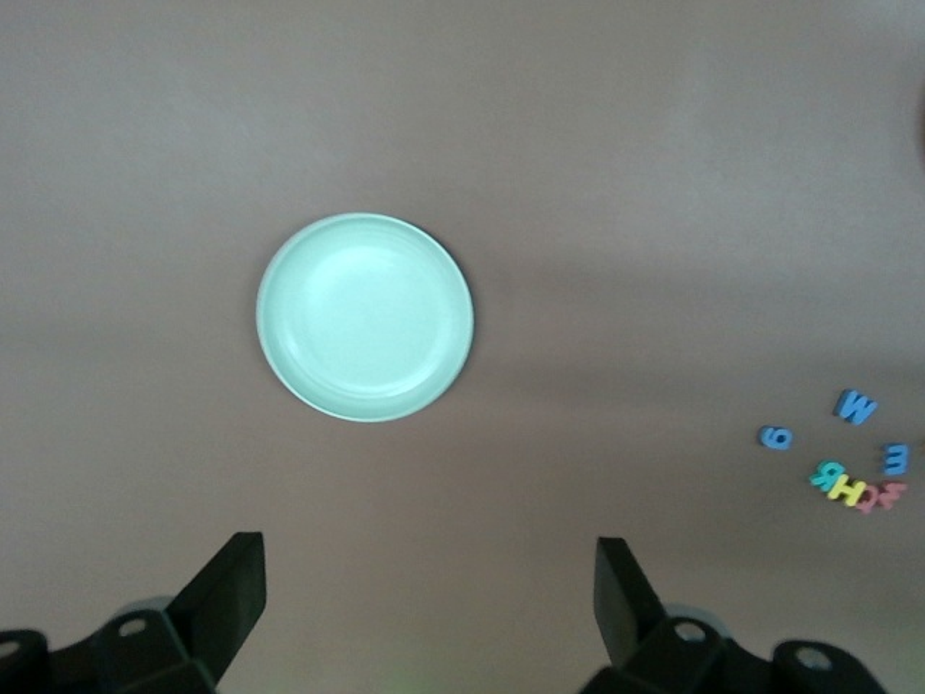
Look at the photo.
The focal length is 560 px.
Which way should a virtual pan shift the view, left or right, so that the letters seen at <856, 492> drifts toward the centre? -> Right
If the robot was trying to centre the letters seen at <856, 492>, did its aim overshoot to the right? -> No
